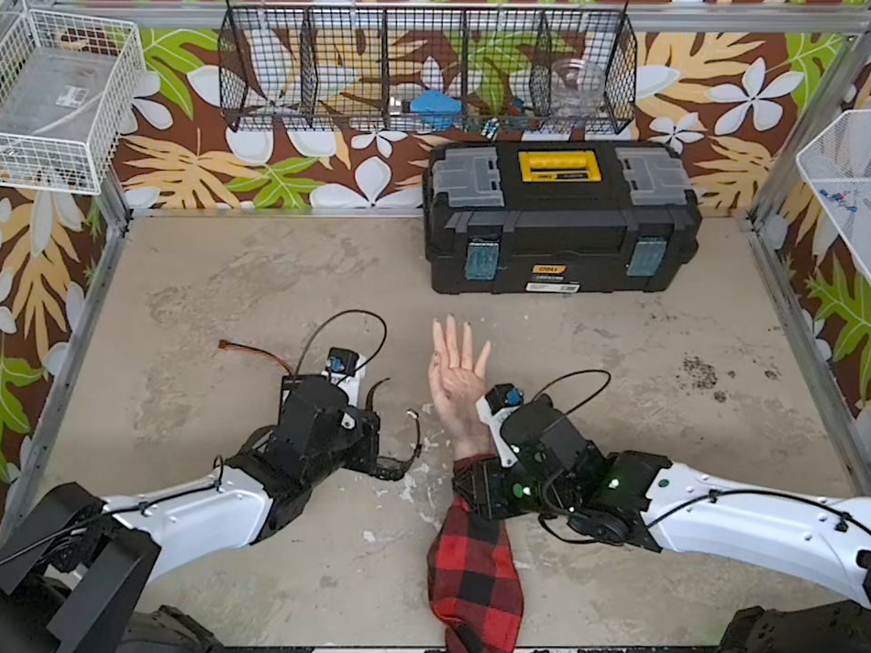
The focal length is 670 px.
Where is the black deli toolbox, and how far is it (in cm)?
(504, 215), 98.6 cm
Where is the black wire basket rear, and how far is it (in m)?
(347, 60), 0.996 m
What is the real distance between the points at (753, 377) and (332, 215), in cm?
75.8
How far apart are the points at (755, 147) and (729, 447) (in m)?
0.53
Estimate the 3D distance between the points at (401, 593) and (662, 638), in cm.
31.3
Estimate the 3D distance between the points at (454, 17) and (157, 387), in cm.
69.3
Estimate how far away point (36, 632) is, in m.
0.43
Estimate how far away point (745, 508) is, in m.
0.54
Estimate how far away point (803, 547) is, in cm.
48.7
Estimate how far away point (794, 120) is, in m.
1.12
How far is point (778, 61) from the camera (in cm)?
103.2
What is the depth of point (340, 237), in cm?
120.3
